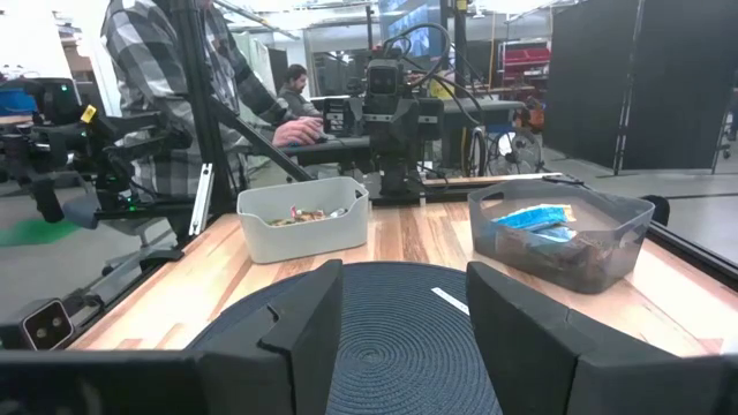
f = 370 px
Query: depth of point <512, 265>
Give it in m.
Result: Estimated at 0.492 metres.
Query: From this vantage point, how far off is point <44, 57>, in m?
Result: Estimated at 3.610 metres.
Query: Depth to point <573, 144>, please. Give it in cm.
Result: Estimated at 445.1 centimetres.
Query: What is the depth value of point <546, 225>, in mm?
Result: 504 millimetres or so.
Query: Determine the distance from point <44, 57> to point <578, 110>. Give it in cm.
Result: 564.2 centimetres
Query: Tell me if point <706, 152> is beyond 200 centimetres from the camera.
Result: yes
